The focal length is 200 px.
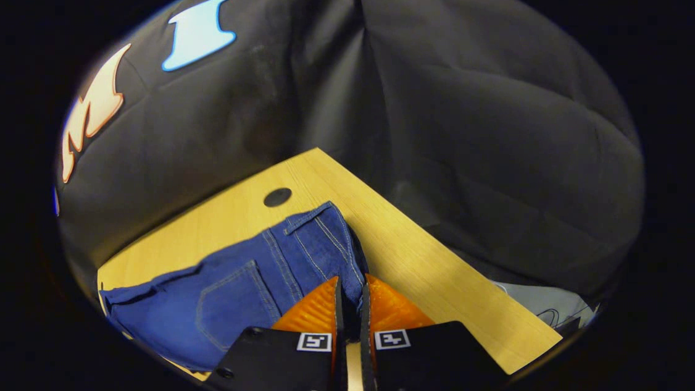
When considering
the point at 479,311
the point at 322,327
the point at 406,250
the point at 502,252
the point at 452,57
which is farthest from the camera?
the point at 502,252

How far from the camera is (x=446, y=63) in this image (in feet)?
1.183

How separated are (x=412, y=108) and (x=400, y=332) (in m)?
0.611

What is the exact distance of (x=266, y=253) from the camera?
203mm

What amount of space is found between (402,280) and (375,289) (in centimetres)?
8.3

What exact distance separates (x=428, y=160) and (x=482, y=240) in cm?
36.2

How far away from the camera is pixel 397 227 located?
24.4 cm

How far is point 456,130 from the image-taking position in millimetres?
458

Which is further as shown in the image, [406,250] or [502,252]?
[502,252]

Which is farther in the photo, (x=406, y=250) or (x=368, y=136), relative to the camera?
(x=368, y=136)

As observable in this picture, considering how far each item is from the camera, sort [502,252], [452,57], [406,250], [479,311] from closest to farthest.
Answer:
[479,311]
[406,250]
[452,57]
[502,252]

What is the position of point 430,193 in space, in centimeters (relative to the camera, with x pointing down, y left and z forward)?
(-0.7, -28.6, 63.5)

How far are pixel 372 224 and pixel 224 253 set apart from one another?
206mm

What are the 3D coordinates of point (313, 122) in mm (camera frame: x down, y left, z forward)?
(-203, 85, 449)

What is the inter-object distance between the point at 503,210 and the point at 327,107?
0.592 meters

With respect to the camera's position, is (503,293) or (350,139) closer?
(503,293)

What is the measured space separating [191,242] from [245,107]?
32.1cm

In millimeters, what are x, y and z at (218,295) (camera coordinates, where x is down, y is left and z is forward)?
(131, 150, 163)

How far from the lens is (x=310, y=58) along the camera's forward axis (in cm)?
34.2

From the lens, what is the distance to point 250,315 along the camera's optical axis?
0.471ft

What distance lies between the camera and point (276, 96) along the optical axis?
35.7cm

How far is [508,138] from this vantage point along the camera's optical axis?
0.357 m

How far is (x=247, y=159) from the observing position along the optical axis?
1.315 ft
